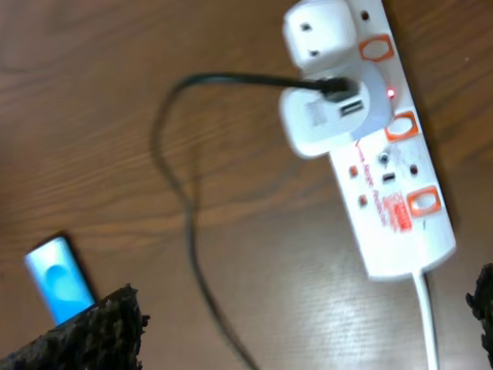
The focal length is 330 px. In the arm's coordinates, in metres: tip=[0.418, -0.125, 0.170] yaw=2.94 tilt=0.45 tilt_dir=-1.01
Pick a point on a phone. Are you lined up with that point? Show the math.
Phone: at (52, 265)
Where the gripper would land: (363, 209)
Offset right in the image ≈ -0.360 m
Offset up in the image ≈ -0.096 m
Image right, in the arm's axes = (cos(yaw), sin(yaw)) = (cos(2.94), sin(2.94)) = (-0.980, 0.200)
Image up, in the arm's axes = (-sin(yaw), cos(yaw)) = (-0.200, -0.980)
Move = offset right · image right + offset up · image up = -0.360 · (-0.980, 0.200) + (-0.096) · (-0.200, -0.980) = (0.372, 0.022) m
Target = tip + move = (0.418, -0.125) + (0.372, 0.022) = (0.790, -0.103) m
Length of the move = √(0.372² + 0.022²) = 0.373 m
Lined up (within 0.02 m)? 0.373 ≥ 0.02, so no
